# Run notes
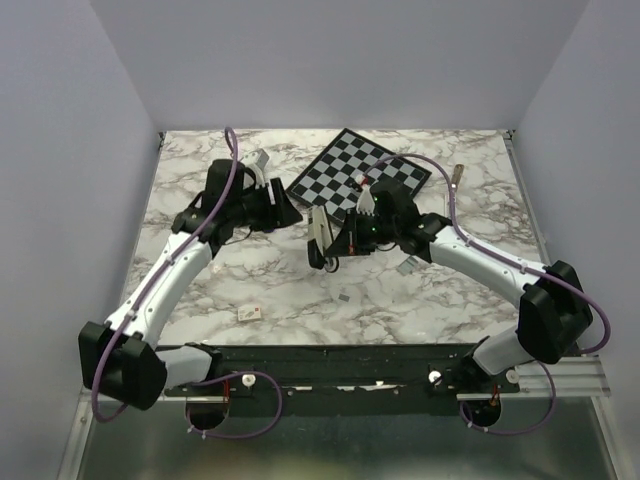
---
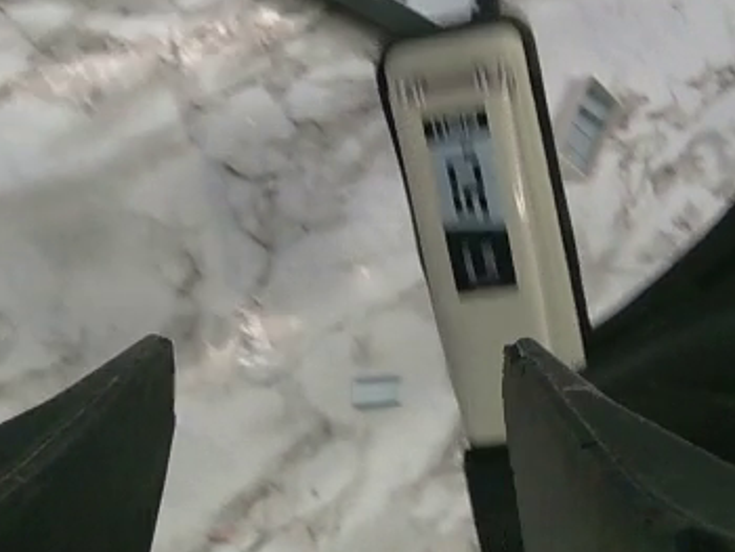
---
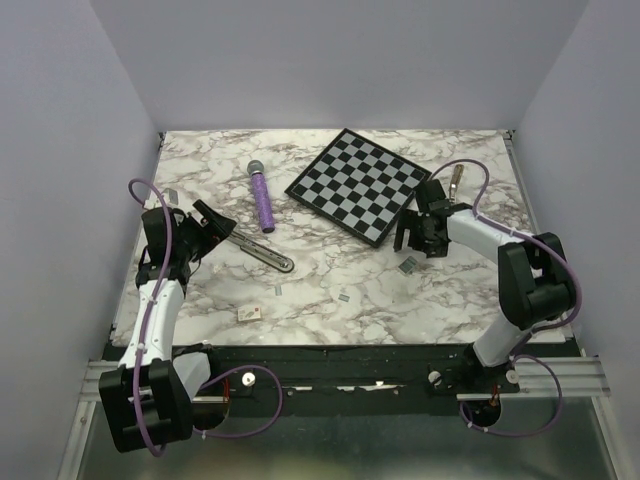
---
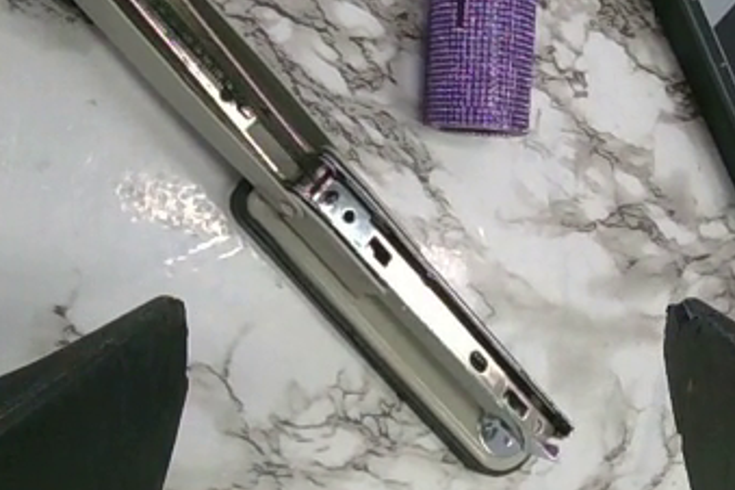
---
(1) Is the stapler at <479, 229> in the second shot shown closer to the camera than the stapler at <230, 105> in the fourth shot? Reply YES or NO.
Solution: YES
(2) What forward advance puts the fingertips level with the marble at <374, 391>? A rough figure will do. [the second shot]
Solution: about 12 centimetres
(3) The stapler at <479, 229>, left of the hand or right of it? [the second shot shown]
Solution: right
